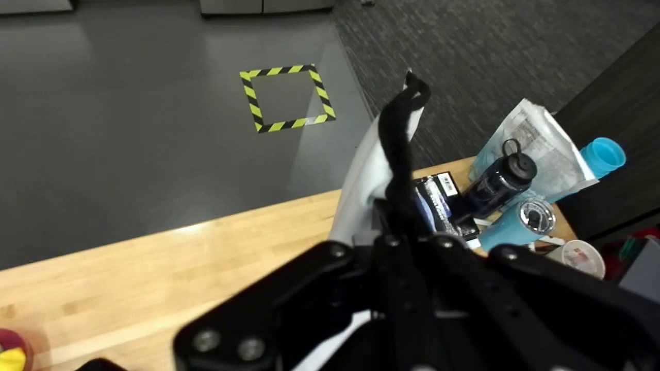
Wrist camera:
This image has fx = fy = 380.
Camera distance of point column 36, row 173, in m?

1.79 m

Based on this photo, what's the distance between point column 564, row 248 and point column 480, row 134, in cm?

161 cm

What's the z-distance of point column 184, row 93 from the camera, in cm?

216 cm

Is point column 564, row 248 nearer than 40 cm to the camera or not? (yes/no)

no

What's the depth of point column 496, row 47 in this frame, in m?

2.77 m

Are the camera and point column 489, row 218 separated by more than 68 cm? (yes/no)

yes

